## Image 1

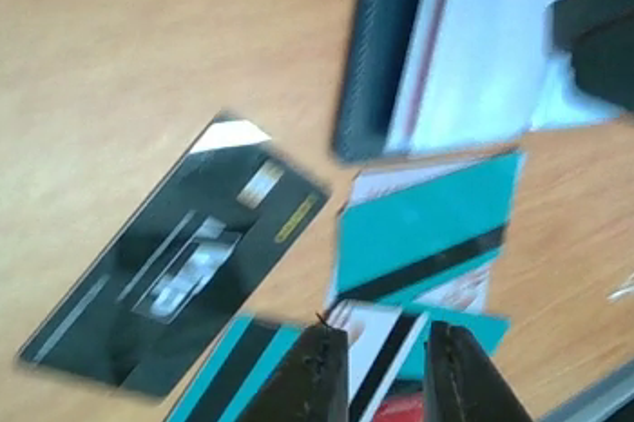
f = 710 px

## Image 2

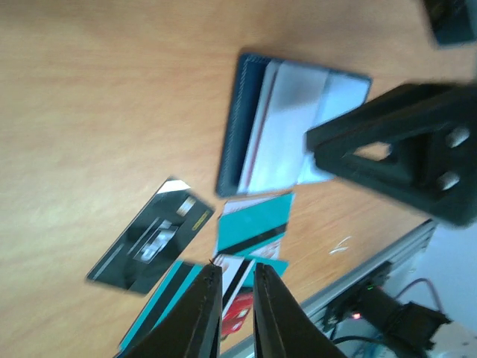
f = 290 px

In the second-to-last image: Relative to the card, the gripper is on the right.
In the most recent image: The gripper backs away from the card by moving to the right.
